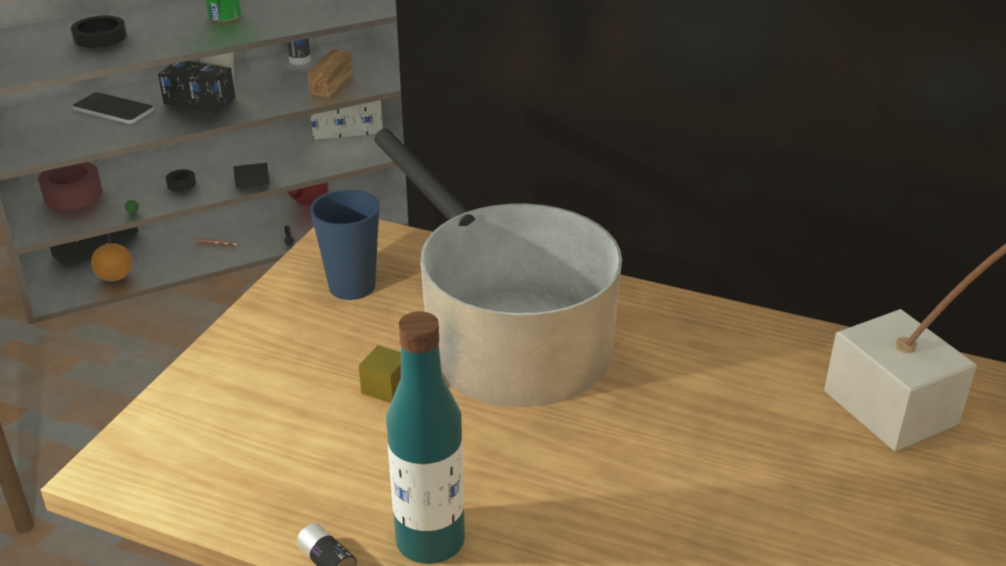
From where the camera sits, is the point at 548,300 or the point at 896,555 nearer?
the point at 896,555

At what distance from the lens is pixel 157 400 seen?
45.06 inches

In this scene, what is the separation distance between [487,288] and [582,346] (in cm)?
19.7

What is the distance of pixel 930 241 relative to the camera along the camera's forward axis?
1392 mm

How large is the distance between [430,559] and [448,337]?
0.236 m

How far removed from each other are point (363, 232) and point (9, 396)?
118.4 centimetres

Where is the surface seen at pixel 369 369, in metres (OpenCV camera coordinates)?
(-0.130, 0.085, 1.128)

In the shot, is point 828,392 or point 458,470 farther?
point 828,392

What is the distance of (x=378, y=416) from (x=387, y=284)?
0.223 m

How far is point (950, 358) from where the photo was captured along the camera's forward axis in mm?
1075

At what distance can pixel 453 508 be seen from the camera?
0.948 meters

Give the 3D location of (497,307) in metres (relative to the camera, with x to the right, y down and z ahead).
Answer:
(-0.006, 0.026, 1.266)

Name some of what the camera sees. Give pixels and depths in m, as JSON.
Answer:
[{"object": "battery", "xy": [323, 547], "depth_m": 0.953}, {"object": "block", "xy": [381, 373], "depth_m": 1.123}]

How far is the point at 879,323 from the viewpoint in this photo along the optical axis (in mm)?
1120

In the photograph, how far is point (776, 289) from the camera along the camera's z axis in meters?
1.513

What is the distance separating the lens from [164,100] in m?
2.326

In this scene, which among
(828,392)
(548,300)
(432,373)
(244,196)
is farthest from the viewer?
(244,196)

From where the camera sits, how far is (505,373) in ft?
3.645
